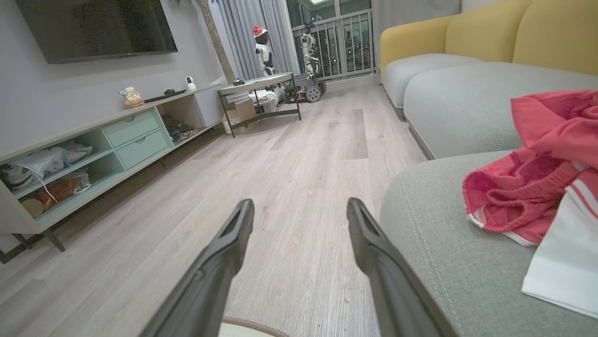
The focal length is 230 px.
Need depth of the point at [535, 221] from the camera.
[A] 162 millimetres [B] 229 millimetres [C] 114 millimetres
B
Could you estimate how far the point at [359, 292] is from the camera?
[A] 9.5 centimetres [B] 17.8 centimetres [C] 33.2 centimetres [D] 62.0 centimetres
D
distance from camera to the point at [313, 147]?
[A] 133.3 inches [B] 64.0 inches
B
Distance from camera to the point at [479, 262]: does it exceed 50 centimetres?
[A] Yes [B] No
B
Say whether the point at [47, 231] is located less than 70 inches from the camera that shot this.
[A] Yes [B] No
A
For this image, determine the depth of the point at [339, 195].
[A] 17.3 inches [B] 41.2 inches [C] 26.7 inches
B
